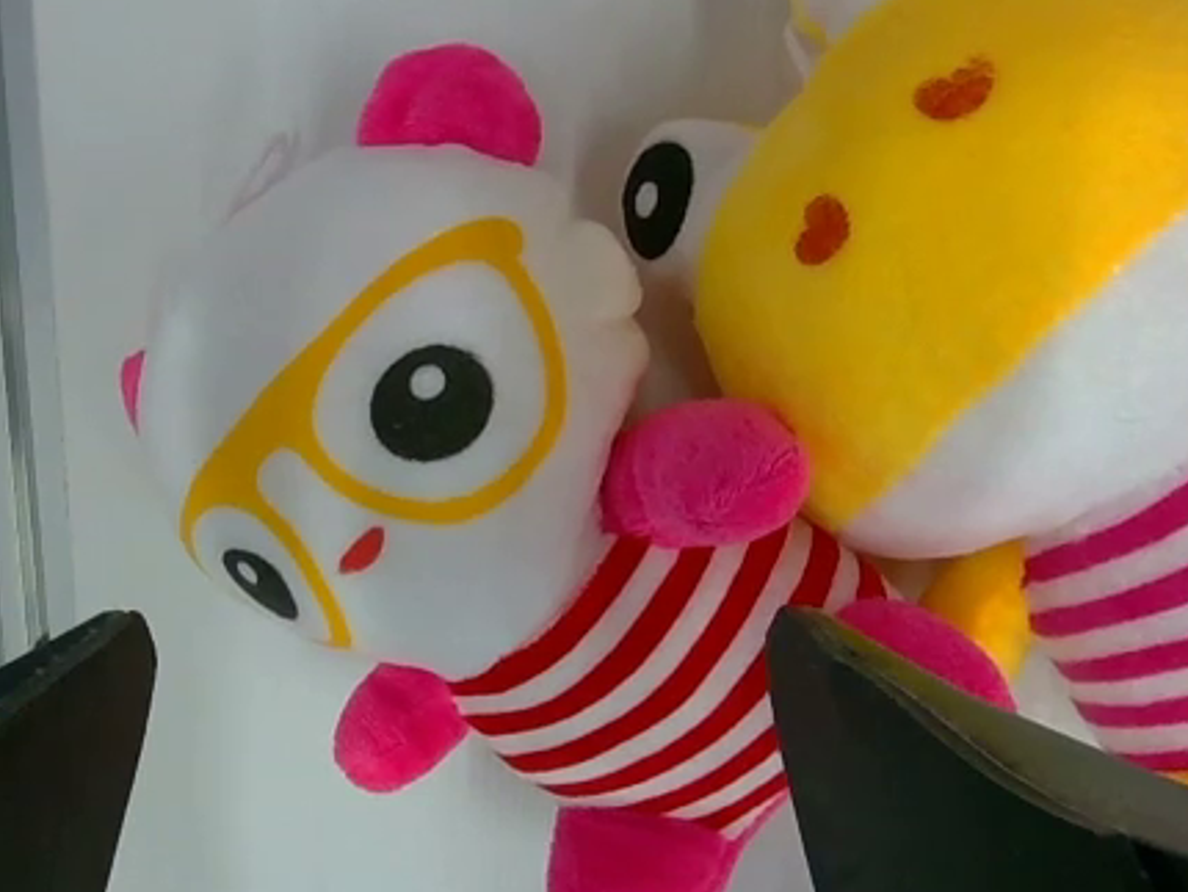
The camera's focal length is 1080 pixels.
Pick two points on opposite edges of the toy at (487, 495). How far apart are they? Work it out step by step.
True size: about 17.0 cm
Opposite edges: (250, 202), (756, 827)
Size in the image = sqrt((756 - 250)^2 + (827 - 202)^2) = 804 px
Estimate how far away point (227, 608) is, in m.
0.31
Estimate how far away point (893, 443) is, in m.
0.18
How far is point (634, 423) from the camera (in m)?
0.22
